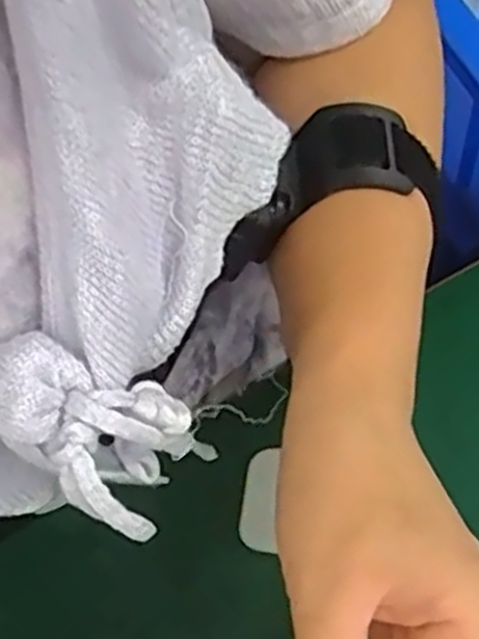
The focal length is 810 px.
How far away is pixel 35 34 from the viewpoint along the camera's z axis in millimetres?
182

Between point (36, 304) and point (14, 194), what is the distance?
0.029m

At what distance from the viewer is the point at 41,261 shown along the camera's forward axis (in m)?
0.210

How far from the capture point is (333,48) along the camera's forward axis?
303mm

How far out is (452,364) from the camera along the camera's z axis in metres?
0.336

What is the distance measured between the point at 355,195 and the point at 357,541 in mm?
121

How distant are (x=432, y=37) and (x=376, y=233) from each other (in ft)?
0.322

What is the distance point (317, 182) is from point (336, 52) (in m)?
0.058

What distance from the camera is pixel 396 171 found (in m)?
0.280

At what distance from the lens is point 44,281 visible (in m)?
0.212

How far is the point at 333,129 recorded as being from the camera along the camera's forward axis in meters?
0.286

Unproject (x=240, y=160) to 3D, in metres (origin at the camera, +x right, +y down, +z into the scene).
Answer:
(0.001, -0.041, 0.224)

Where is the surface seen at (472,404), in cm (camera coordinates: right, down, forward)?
(9.8, 3.6, 32.8)

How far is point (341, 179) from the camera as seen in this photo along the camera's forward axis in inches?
11.04

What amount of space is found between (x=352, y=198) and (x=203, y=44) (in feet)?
0.269

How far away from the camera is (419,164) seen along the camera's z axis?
28.6 centimetres

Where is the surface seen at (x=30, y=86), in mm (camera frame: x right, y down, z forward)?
(-44, -49, 190)
